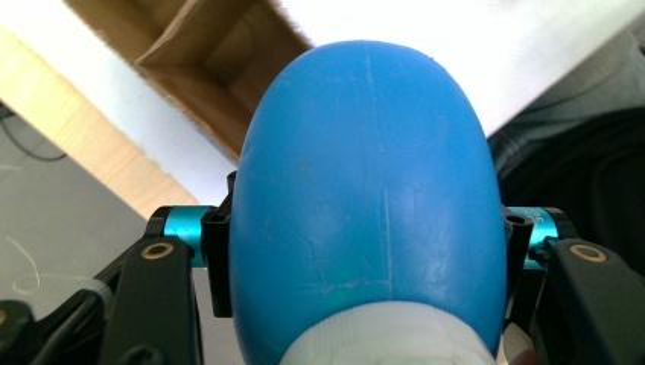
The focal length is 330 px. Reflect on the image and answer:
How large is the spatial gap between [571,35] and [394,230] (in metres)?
0.453

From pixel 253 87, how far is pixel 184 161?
0.420ft

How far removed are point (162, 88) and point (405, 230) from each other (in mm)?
213

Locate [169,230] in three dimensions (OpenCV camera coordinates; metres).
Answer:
(-0.039, 0.012, 0.084)

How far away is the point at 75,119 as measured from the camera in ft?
1.287

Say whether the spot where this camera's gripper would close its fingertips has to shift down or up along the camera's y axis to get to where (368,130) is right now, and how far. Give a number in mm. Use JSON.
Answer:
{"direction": "up", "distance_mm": 19}

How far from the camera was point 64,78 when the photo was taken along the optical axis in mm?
376

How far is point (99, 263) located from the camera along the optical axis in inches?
44.91

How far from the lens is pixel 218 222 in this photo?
0.084 meters

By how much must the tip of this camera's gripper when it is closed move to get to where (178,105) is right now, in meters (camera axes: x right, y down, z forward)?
(-0.108, -0.060, 0.112)

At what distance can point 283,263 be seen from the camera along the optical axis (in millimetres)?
65

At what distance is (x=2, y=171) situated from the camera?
1.036m

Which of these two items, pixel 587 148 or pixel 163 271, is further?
pixel 587 148

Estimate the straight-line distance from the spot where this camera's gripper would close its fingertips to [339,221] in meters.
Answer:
0.049

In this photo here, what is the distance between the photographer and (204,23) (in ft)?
0.829

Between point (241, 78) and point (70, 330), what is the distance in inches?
13.56

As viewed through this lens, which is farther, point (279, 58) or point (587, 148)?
point (587, 148)

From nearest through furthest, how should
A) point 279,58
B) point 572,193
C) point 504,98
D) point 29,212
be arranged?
1. point 279,58
2. point 504,98
3. point 572,193
4. point 29,212

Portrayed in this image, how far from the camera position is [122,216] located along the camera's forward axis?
109.3 cm

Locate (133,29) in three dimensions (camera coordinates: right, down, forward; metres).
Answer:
(-0.154, -0.125, 0.267)

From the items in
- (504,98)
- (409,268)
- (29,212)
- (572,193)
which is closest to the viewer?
(409,268)

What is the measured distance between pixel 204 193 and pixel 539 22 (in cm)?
44.6

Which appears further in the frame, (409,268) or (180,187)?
(180,187)

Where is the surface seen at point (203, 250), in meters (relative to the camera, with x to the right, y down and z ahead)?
(-0.030, 0.017, 0.084)

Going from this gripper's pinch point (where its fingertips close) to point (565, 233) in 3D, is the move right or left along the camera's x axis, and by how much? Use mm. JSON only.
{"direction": "right", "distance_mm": 52}

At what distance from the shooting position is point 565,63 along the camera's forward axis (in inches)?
15.27

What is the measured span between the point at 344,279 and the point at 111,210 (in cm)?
124.4
